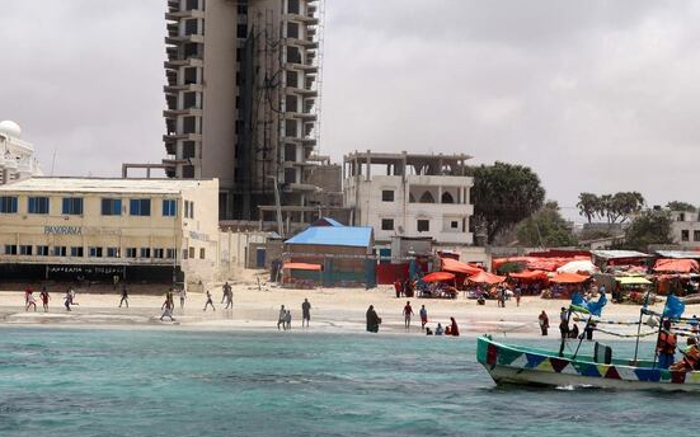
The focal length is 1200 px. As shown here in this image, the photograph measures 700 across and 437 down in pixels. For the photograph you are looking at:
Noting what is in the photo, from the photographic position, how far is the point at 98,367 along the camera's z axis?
49.9 metres

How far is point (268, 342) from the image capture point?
2393 inches

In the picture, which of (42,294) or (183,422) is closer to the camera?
(183,422)

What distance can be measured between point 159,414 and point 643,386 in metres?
17.3

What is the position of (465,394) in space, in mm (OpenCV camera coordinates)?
(4215, 6412, 43946)

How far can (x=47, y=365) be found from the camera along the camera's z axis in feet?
165

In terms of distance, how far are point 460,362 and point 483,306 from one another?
24462 mm

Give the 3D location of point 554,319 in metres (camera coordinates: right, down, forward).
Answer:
(12.41, 6.13, 72.97)

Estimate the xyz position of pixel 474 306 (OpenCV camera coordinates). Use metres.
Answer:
(8.13, 5.77, 78.62)

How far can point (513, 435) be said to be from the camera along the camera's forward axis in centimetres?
3627

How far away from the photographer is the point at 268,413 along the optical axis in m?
39.3

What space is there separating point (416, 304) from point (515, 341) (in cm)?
1779

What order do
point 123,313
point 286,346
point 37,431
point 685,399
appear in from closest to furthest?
point 37,431 → point 685,399 → point 286,346 → point 123,313

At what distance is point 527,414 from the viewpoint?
3985 centimetres

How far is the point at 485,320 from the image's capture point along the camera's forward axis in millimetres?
70997

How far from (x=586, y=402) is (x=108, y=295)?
44.5 metres

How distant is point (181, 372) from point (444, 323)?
23180mm

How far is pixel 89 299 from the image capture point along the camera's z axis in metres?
77.6

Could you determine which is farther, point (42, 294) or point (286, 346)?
point (42, 294)

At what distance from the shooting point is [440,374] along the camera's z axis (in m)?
49.7

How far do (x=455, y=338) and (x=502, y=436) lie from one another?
26.8 metres

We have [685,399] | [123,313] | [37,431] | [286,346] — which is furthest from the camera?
[123,313]

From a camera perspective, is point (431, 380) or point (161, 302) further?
point (161, 302)
